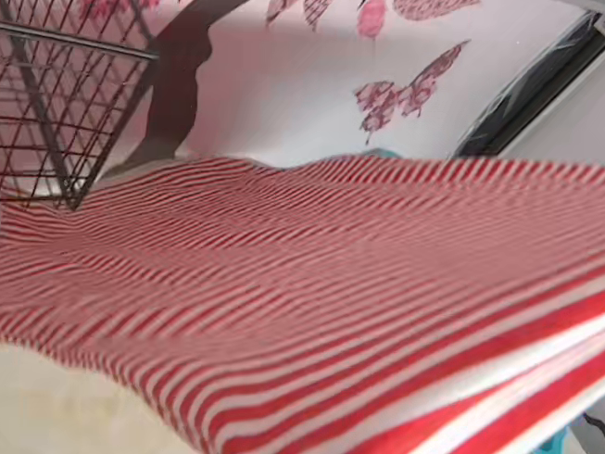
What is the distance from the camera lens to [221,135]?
0.640 metres

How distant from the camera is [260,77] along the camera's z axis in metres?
0.593

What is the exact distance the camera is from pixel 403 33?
0.662 m

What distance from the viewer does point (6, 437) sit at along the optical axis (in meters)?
0.513

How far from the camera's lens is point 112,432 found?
564mm

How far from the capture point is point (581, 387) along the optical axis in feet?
0.479

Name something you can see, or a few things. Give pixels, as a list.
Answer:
- cloth [325, 289]

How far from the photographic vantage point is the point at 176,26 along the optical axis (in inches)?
19.01

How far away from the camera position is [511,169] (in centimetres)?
30.3
